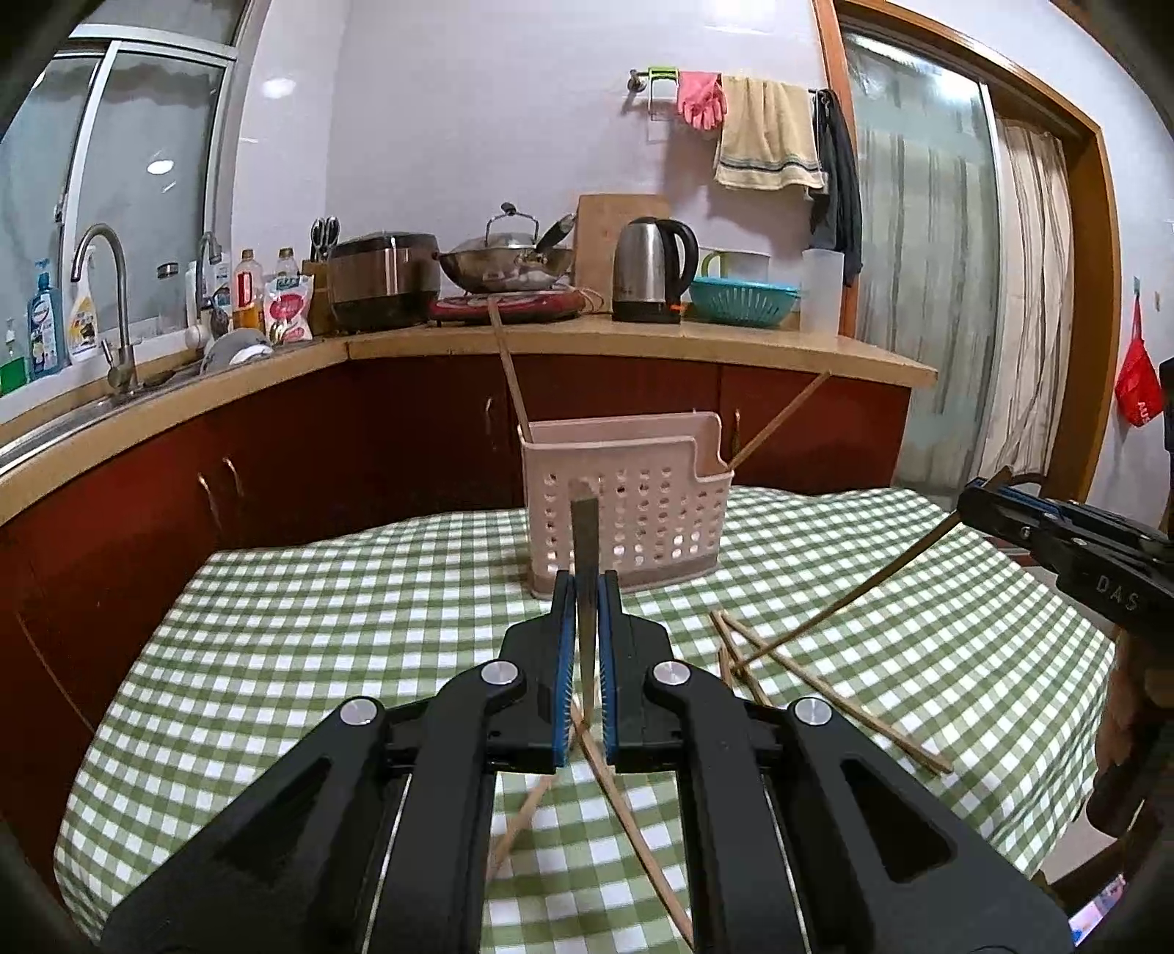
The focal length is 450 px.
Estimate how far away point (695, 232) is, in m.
1.10
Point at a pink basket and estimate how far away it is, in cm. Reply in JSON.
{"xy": [658, 475], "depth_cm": 35.9}
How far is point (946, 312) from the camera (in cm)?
121.6
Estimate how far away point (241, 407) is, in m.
0.55
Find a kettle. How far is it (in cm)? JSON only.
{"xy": [650, 276], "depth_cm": 84.9}
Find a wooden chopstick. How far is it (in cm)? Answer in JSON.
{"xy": [817, 684], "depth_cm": 27.9}
